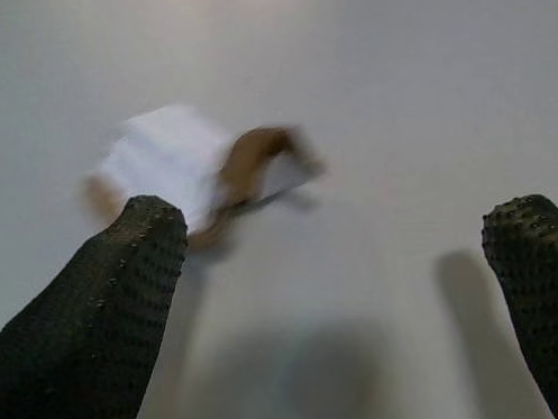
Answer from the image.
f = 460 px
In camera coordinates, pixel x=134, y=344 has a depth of 7.3 centimetres.
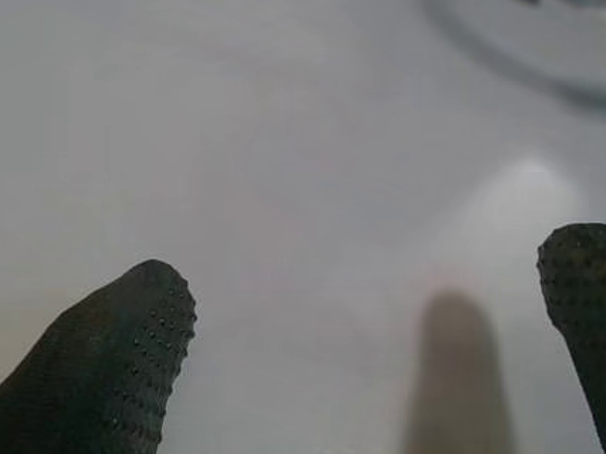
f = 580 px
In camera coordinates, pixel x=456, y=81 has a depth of 17.9 centimetres.
